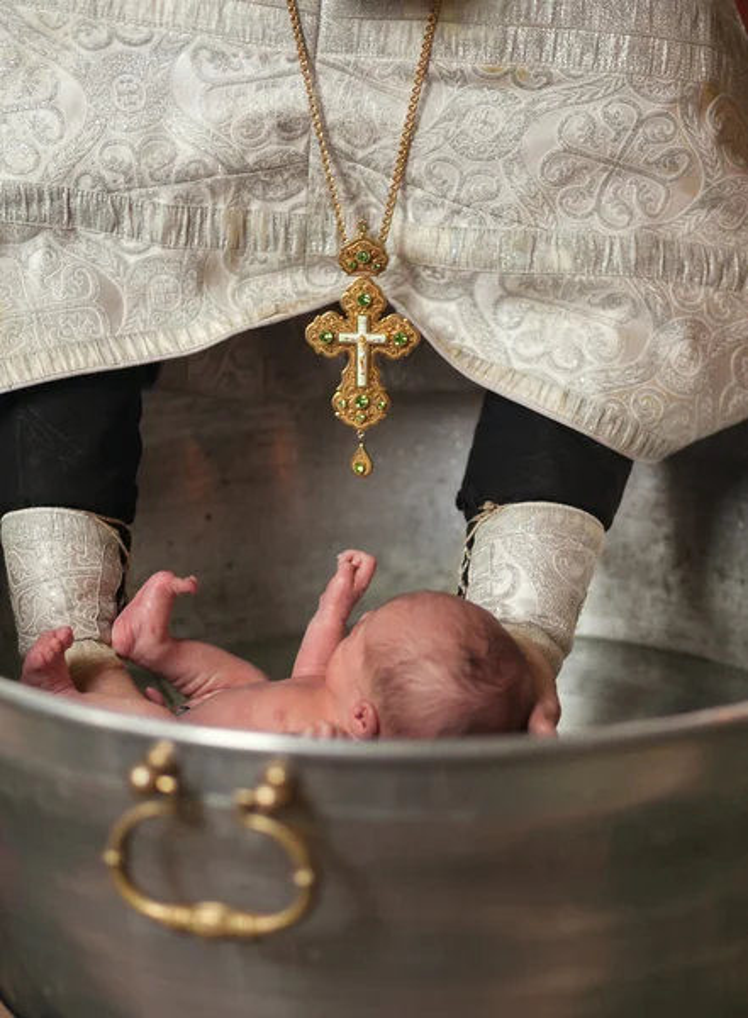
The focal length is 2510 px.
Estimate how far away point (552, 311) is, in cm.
169.0
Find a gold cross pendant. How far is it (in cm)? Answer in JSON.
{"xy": [362, 357], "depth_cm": 168.9}
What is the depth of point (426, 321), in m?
1.703
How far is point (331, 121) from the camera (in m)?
1.658
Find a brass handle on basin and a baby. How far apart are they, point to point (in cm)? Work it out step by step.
Brass handle on basin: pixel (246, 815), depth ~ 127.6 cm
Baby: pixel (333, 669), depth ~ 149.2 cm
Offset across the image ~ 7.3 cm
Depth offset = 149.2 - 127.6 = 21.6 cm
Distance = sqrt(offset across the image**2 + depth offset**2) = sqrt(7.3**2 + 21.6**2) = 22.8 cm
